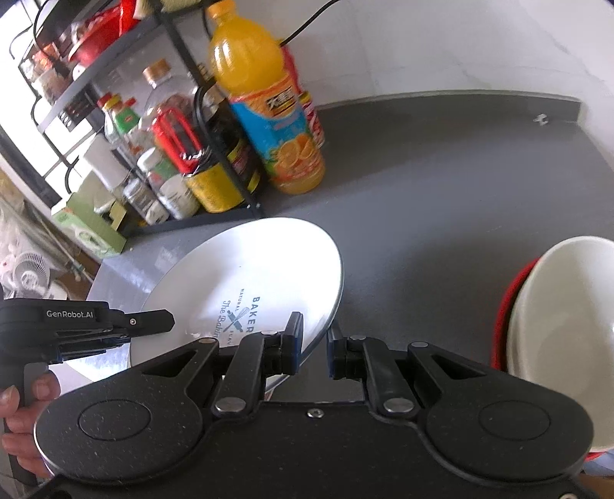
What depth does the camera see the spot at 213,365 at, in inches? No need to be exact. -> The depth is 3 inches.
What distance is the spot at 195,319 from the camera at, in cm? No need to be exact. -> Close to 20 centimeters.
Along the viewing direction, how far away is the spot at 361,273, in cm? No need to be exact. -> Maybe 31 centimeters.
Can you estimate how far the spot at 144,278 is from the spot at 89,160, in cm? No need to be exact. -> The distance is about 23 centimeters.
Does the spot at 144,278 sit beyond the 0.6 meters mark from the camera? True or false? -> false
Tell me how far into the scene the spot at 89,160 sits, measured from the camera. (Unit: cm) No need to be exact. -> About 35 centimeters.
